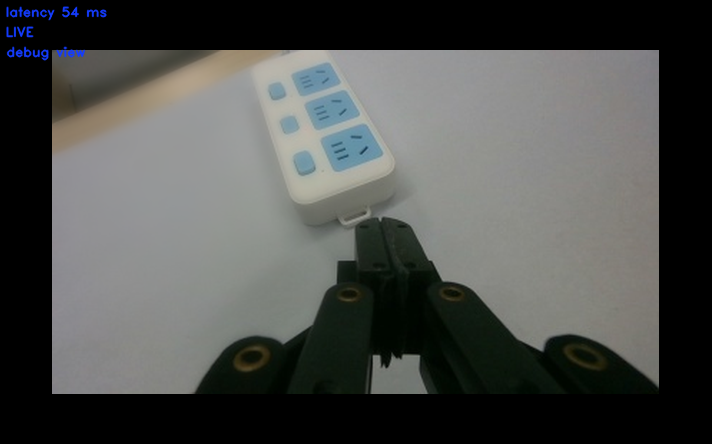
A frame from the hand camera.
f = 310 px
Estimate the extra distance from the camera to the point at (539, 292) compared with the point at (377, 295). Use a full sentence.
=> Along the viewing axis, the point at (539, 292) lies beyond the point at (377, 295) by 98 mm.
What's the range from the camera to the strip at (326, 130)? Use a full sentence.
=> From where the picture was taken, the strip at (326, 130) is about 219 mm away.
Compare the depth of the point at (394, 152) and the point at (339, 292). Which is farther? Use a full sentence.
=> Looking at the point at (394, 152) and the point at (339, 292), the one further back is the point at (394, 152).
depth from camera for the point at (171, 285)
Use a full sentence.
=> By my estimate, the point at (171, 285) is 201 mm from the camera.
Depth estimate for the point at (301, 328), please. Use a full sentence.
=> Along the camera's viewing axis, the point at (301, 328) is 179 mm out.
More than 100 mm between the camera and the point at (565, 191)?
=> yes
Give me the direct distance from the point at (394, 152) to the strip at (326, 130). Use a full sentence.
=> Between the point at (394, 152) and the strip at (326, 130), the distance is 57 mm.
